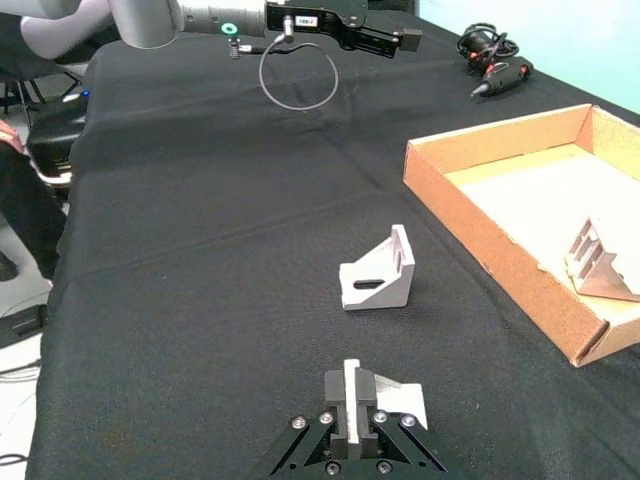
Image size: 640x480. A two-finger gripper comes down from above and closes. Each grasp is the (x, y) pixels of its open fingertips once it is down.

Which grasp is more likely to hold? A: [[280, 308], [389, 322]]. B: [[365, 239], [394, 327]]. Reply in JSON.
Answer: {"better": "B", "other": "finger_hits_object"}

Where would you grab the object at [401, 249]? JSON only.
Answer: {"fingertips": [[377, 235], [404, 330]]}

